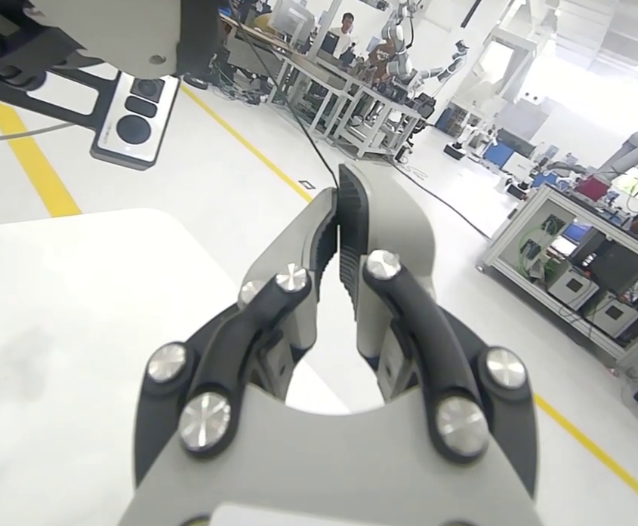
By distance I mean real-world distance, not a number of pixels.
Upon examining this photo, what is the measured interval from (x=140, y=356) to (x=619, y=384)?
3.341m

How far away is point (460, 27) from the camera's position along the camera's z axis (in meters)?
5.068

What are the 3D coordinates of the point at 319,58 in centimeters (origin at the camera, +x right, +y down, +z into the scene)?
(0.8, -271.0, 395.5)

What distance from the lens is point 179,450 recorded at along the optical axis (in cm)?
6.3

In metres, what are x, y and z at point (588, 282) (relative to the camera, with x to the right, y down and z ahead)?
(2.125, 0.129, 2.633)

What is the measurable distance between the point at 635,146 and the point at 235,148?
11.103 feet

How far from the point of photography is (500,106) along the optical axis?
5544 millimetres

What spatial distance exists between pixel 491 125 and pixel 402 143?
8.309 feet

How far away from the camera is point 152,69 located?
0.122m

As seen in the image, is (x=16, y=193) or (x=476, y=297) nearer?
(x=16, y=193)

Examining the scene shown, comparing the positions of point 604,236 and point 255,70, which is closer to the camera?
point 604,236

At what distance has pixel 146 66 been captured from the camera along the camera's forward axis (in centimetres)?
12.0

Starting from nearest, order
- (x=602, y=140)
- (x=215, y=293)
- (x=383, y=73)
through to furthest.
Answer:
(x=215, y=293), (x=383, y=73), (x=602, y=140)

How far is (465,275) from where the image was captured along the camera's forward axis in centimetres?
283.0

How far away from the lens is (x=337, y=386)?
1482 mm

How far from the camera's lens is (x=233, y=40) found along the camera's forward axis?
3.419 m

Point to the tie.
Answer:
(285, 99)

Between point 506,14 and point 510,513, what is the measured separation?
753.5 centimetres
